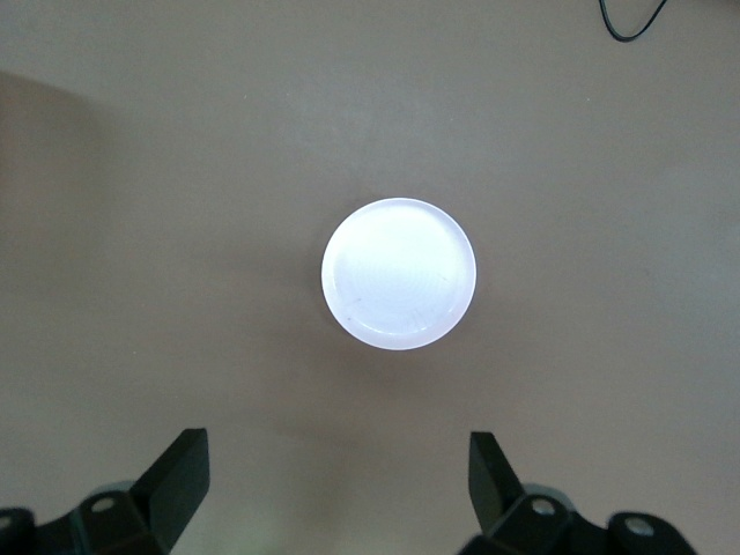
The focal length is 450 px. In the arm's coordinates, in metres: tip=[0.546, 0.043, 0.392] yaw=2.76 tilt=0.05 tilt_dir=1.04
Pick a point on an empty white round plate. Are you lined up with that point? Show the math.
Empty white round plate: pixel (398, 273)
Spot straight below the gripper: (363, 276)
Error right in the picture ≈ 0.044 m
Error up in the picture ≈ 0.004 m
Picture right, in the arm's axes = (cos(yaw), sin(yaw)) = (cos(2.76), sin(2.76)) = (-0.928, 0.372)
Picture up, in the arm's axes = (-sin(yaw), cos(yaw)) = (-0.372, -0.928)
Move = error right × picture right + error up × picture up = 0.044 × (-0.928, 0.372) + 0.004 × (-0.372, -0.928) = (-0.042, 0.013) m
Target = tip + move = (0.546, 0.043) + (-0.042, 0.013) = (0.504, 0.056) m
Length of the move = √((-0.042)² + 0.013²) = 0.044 m
Lined up (within 0.02 m)? 0.044 ≥ 0.02, so no
